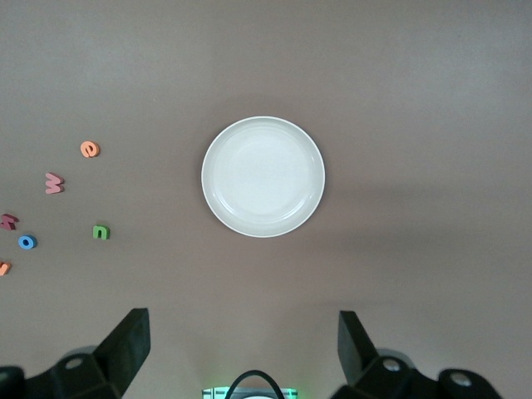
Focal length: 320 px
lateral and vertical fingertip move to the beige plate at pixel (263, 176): 7 mm to the right, then 56 mm up
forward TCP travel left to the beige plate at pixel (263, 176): 382 mm
